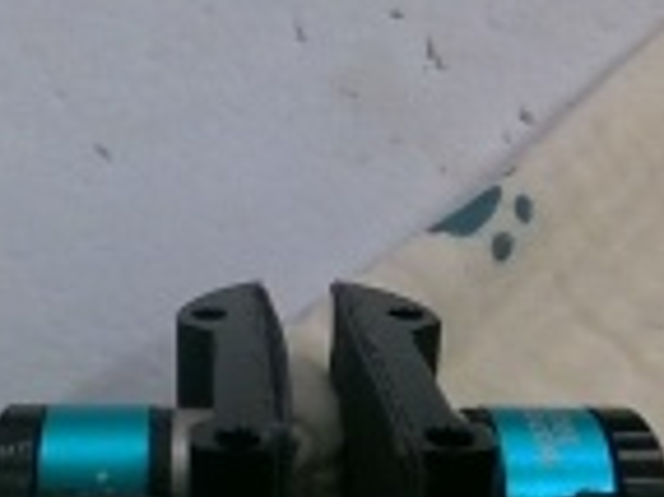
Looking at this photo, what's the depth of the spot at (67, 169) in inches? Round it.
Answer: The spot at (67, 169) appears at a camera distance of 5 inches.
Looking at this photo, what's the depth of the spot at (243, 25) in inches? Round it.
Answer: The spot at (243, 25) appears at a camera distance of 6 inches.
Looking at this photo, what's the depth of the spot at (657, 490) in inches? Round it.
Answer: The spot at (657, 490) appears at a camera distance of 3 inches.
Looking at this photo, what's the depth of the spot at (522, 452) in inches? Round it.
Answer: The spot at (522, 452) appears at a camera distance of 3 inches.
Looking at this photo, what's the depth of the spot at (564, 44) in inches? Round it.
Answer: The spot at (564, 44) appears at a camera distance of 7 inches.
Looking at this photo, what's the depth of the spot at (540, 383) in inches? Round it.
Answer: The spot at (540, 383) appears at a camera distance of 4 inches.
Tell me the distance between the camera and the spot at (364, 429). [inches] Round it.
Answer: The z-distance from the camera to the spot at (364, 429) is 3 inches.
